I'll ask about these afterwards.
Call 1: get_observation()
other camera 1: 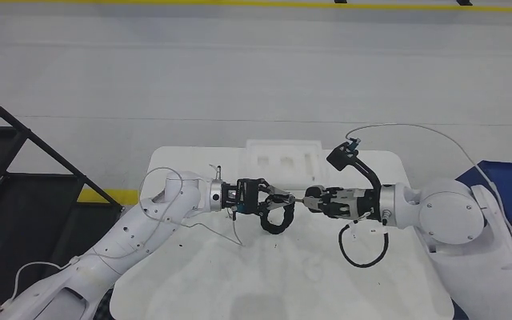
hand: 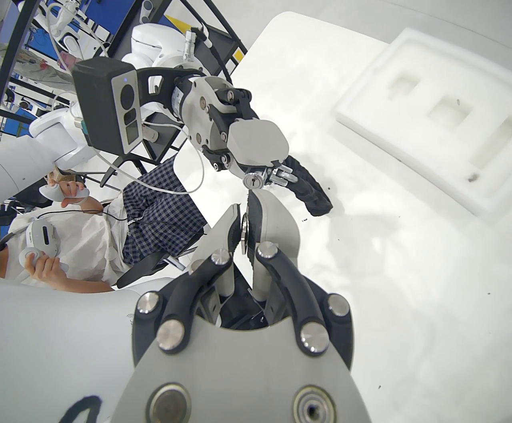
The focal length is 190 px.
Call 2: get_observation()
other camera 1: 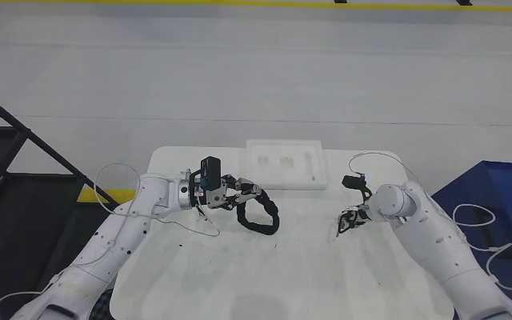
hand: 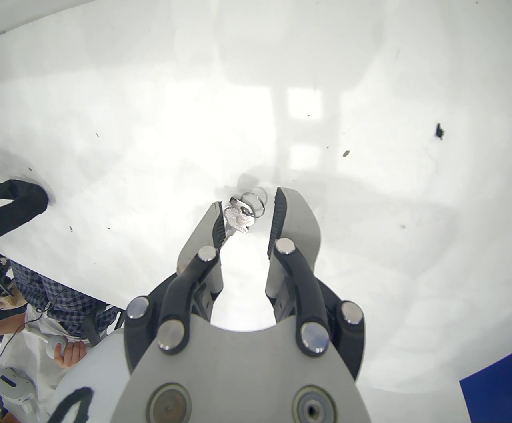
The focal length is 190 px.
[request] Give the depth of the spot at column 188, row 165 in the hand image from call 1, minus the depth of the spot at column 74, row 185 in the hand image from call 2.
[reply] 0.466 metres
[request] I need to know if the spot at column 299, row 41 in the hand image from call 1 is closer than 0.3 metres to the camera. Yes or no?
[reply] No
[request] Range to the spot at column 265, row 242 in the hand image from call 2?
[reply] 0.158 metres
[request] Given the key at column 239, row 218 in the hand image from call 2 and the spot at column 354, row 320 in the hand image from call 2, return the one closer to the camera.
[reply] The spot at column 354, row 320 in the hand image from call 2
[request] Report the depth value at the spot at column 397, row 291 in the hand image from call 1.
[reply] 0.318 metres
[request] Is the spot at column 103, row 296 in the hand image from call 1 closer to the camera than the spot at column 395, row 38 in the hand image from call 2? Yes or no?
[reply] No
